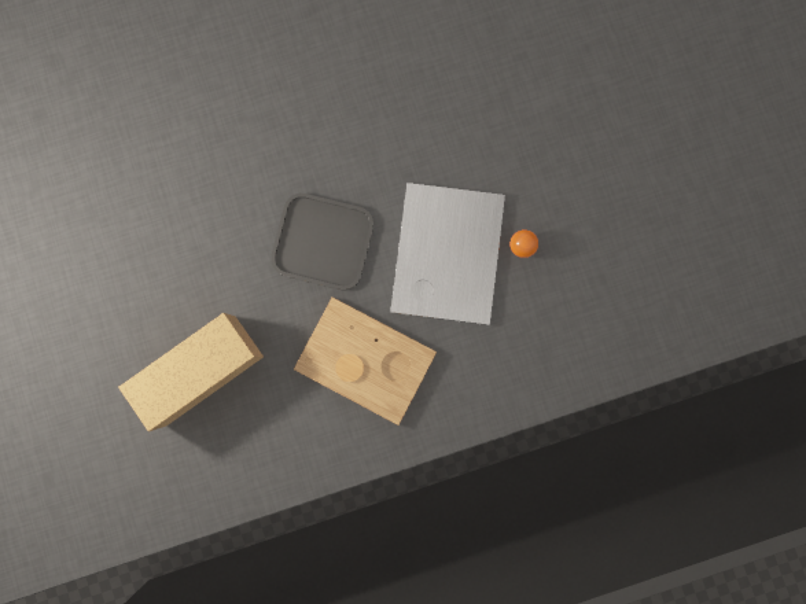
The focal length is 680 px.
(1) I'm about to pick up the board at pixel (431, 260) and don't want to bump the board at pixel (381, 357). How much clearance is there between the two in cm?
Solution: 2
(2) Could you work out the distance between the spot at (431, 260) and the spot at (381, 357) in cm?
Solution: 17
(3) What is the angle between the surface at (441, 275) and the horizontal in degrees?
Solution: 0
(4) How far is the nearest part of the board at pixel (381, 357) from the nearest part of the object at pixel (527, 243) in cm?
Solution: 19
